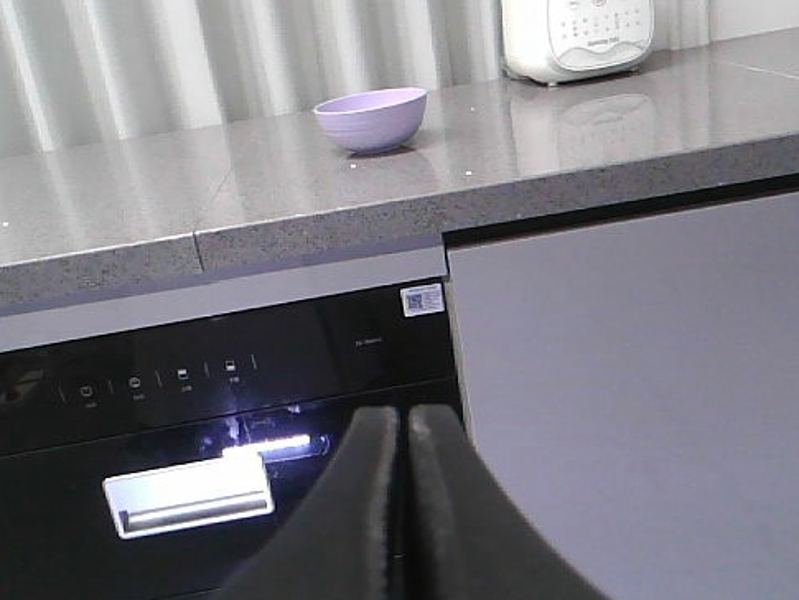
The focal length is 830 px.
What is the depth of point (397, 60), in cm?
139.7
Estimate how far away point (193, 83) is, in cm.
136.4
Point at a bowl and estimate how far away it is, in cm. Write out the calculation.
Pixel: (369, 122)
Edges: (323, 131), (424, 111)
Apparent size = sqrt((424 - 323)^2 + (131 - 111)^2) = 103 px
Actual size: about 11.7 cm
Distance = focal length * actual size / apparent size = 830 * 11.7 / 103 = 94.3 cm
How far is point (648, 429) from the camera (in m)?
0.884
